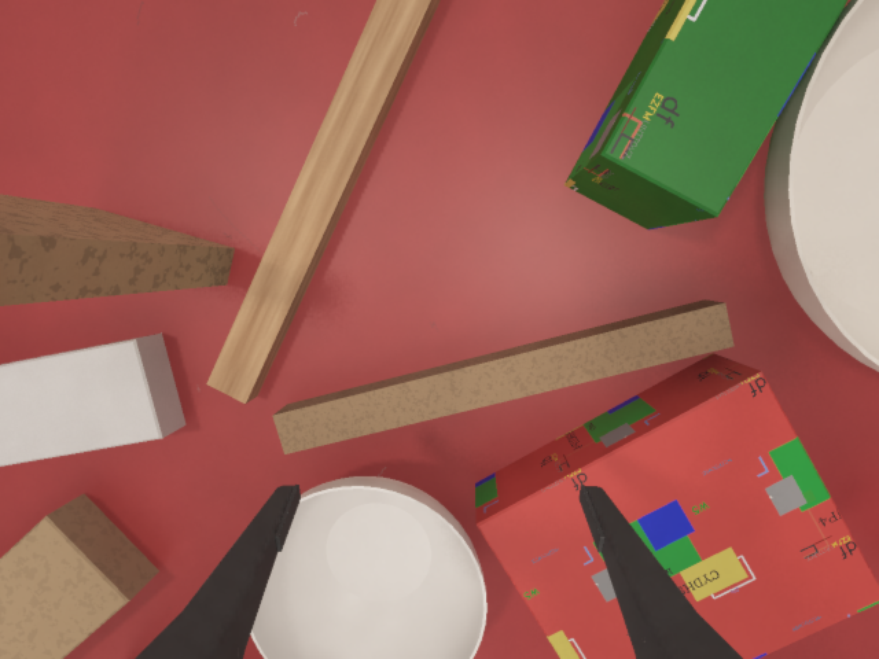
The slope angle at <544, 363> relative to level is 0 deg.
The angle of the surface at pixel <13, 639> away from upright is 90 deg.
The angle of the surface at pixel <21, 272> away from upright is 0 deg.
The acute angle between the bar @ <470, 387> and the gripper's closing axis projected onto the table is 15 deg.
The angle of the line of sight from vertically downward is 8 deg.
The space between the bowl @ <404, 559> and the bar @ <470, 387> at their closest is 1.4 cm.
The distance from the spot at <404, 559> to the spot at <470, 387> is 8.4 cm.
